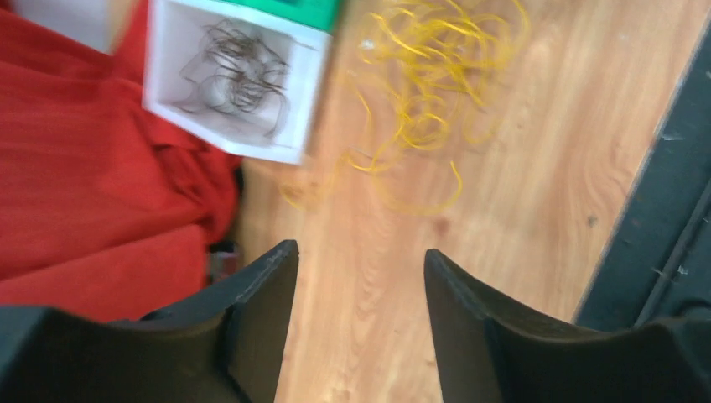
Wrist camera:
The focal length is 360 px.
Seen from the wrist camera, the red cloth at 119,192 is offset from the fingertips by 242 millimeters left.
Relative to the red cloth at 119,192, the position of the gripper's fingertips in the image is lower.
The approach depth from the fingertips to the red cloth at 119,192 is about 151 millimeters.
